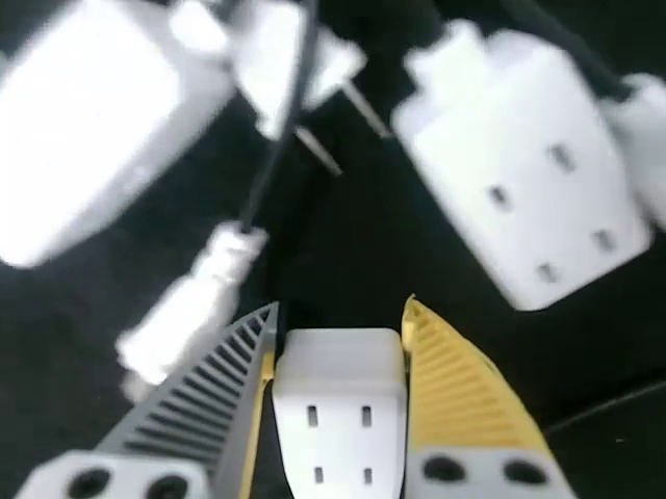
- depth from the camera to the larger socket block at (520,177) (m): 0.083
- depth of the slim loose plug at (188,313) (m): 0.101
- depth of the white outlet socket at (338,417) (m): 0.105
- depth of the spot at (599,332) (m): 0.122
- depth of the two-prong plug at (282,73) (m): 0.087
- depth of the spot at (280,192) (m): 0.107
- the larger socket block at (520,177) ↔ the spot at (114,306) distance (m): 0.098
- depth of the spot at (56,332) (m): 0.122
